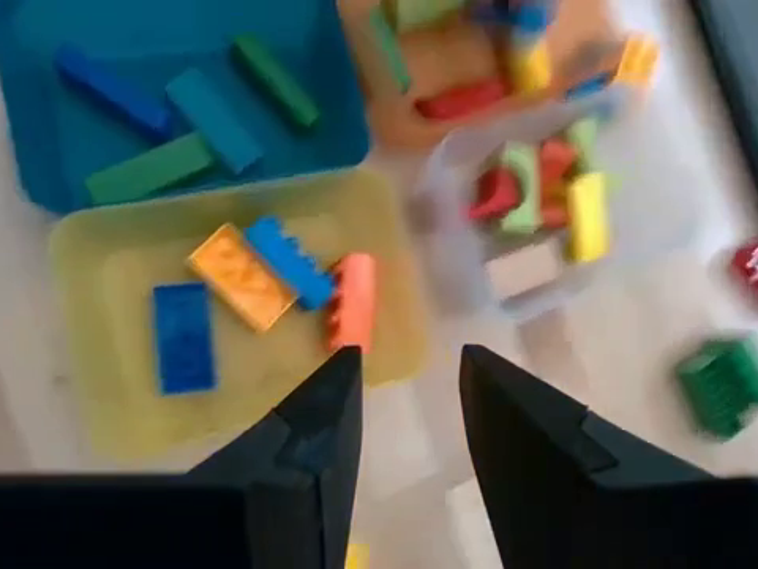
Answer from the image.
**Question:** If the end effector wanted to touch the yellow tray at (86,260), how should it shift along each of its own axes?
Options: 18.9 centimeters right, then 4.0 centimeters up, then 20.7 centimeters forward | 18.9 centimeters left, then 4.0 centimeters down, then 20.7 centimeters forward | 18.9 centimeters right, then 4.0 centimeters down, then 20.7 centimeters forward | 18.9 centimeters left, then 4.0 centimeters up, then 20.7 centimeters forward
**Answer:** 18.9 centimeters left, then 4.0 centimeters down, then 20.7 centimeters forward

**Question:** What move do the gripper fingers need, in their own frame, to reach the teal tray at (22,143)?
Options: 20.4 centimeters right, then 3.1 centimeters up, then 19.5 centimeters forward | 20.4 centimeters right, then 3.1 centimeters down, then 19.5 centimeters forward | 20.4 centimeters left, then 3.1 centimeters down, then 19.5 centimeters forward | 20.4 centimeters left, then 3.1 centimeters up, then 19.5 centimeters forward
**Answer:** 20.4 centimeters left, then 3.1 centimeters up, then 19.5 centimeters forward

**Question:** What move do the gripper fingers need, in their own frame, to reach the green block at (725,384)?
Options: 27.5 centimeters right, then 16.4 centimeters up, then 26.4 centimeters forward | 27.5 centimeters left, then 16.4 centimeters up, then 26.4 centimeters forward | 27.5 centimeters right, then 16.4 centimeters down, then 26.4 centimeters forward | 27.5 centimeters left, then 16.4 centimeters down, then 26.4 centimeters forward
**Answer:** 27.5 centimeters right, then 16.4 centimeters down, then 26.4 centimeters forward

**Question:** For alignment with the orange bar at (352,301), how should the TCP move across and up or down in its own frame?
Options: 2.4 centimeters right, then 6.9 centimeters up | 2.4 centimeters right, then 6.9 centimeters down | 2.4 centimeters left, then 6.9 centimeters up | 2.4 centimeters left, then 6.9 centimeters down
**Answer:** 2.4 centimeters left, then 6.9 centimeters down

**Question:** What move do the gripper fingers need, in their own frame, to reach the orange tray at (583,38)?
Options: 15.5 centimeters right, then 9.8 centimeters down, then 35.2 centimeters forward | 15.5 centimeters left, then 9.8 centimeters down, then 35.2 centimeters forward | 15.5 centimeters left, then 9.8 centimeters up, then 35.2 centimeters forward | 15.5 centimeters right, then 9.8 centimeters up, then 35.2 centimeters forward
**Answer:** 15.5 centimeters right, then 9.8 centimeters up, then 35.2 centimeters forward

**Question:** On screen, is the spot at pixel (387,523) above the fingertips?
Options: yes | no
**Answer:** no

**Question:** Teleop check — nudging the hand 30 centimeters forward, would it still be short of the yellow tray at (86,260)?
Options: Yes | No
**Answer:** No

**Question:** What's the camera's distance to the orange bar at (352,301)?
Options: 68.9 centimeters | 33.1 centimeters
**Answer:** 33.1 centimeters

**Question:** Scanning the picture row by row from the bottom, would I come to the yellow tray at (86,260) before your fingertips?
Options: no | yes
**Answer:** no

